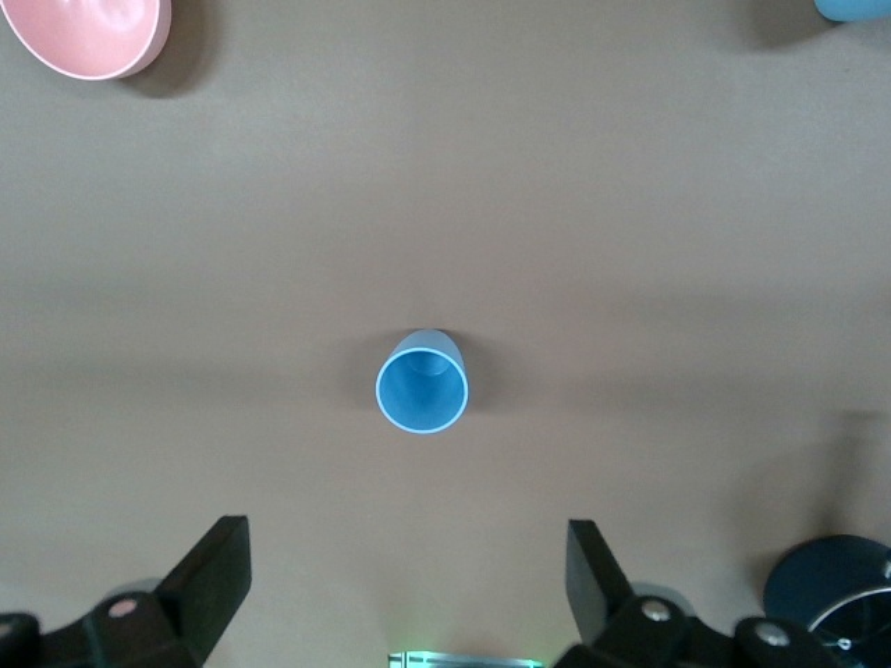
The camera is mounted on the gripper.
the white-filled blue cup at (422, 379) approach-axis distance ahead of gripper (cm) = 39.4
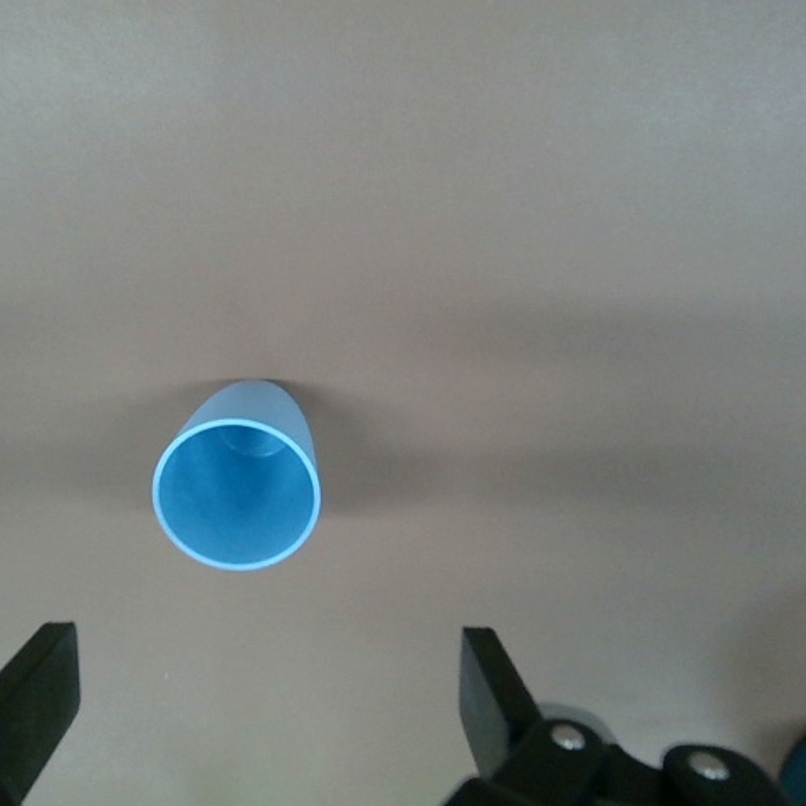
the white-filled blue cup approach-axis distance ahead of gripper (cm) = 21.3
